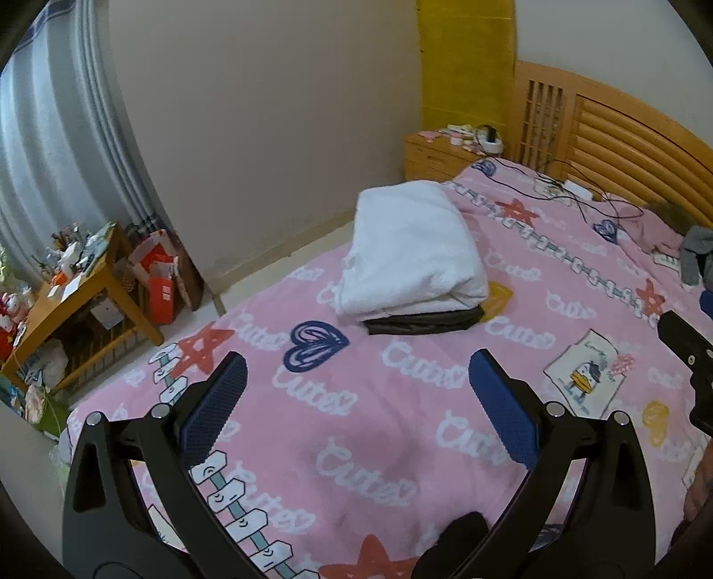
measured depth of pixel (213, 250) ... 1.126 m
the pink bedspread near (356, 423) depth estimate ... 0.373 m
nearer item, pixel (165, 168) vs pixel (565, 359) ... Pixel (565, 359)
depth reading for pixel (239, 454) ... 0.337 m
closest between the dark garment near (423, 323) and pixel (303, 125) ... The dark garment near (423, 323)
